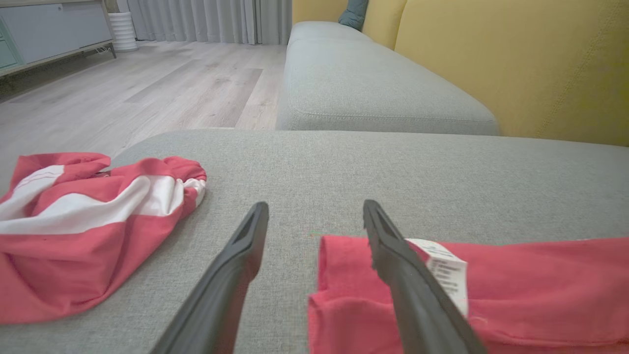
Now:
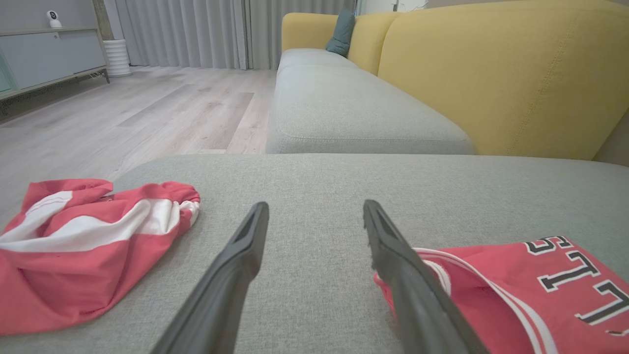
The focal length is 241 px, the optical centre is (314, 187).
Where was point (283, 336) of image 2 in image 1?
[302, 337]
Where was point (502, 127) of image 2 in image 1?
[533, 107]
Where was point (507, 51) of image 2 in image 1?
[545, 22]
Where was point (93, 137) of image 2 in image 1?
[100, 113]
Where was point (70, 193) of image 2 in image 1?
[61, 168]
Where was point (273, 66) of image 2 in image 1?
[283, 41]
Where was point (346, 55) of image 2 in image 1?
[360, 28]
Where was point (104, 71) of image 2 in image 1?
[110, 45]
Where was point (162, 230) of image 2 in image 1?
[163, 211]
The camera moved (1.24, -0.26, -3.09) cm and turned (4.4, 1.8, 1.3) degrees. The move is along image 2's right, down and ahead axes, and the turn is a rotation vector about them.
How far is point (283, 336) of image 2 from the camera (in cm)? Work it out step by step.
Same point in image 1: (302, 337)
Lens distortion: small
Without the rotation = (302, 337) rotated by (-4.4, -1.8, -1.3) degrees = (297, 365)
Shift in y = 365 - 336 = 29 px
Pixels from centre = 365 - 187 = 178 px
Depth = (focal length · move down - pixels from centre · move ahead) / shift = (241 · (-0.26) - 178 · (-3.09)) / 29 = (-62.66 - (-550.02)) / 29 = 487.36 / 29 = 16.8 cm
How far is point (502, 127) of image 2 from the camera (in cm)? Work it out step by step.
Same point in image 1: (533, 107)
Lens distortion: too large to triangulate
Depth by eye ≈ 61.8 cm
